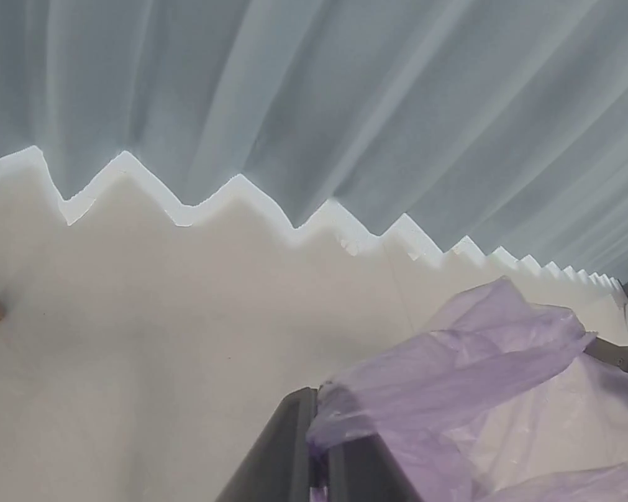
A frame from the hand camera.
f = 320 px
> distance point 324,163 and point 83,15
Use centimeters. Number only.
36.7
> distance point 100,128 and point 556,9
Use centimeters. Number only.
65.6
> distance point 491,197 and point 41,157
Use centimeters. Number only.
85.2
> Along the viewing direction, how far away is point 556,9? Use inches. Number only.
11.7
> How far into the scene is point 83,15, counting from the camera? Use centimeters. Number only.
23.0
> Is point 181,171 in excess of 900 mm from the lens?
No
